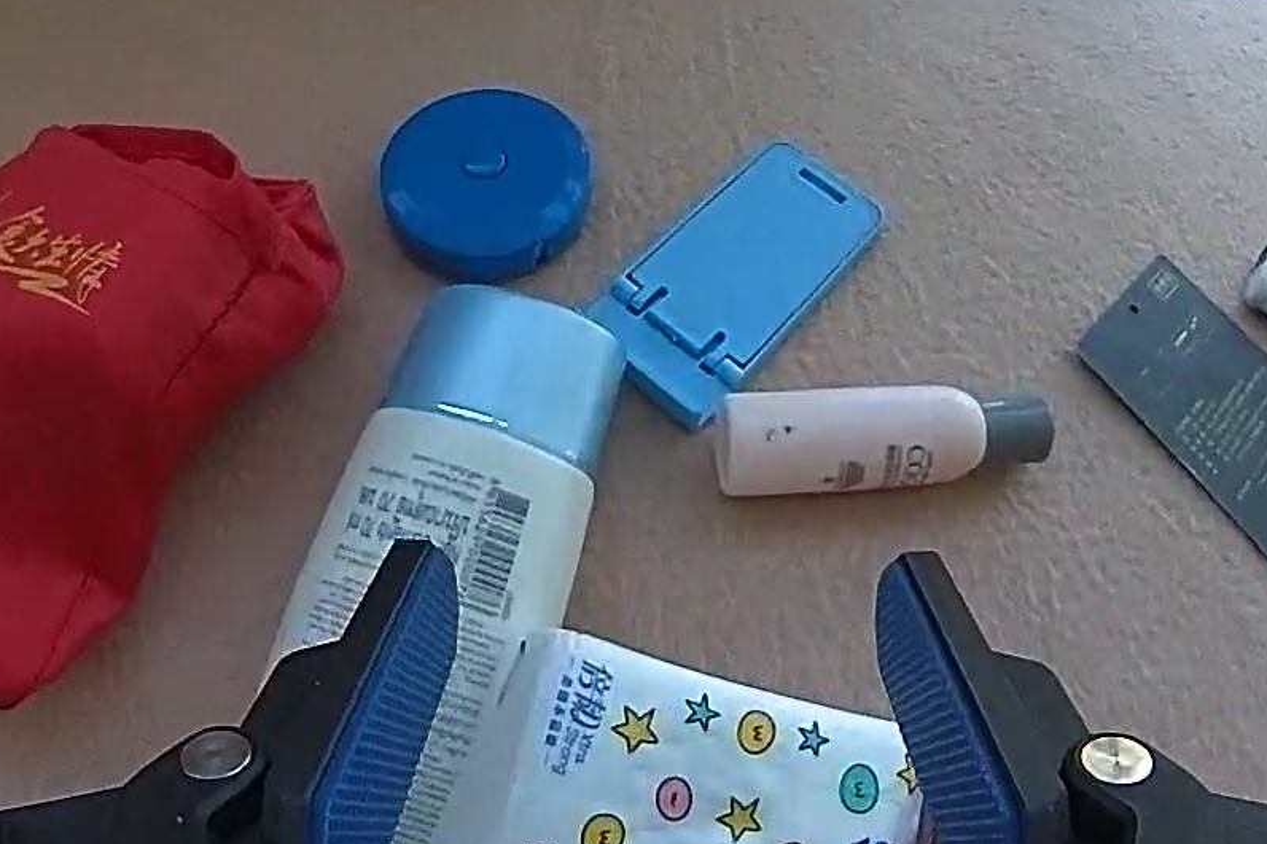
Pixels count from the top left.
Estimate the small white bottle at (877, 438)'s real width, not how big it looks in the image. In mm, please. 20 mm.
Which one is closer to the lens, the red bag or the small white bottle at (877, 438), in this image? The red bag.
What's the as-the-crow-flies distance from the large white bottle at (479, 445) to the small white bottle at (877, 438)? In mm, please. 77 mm.
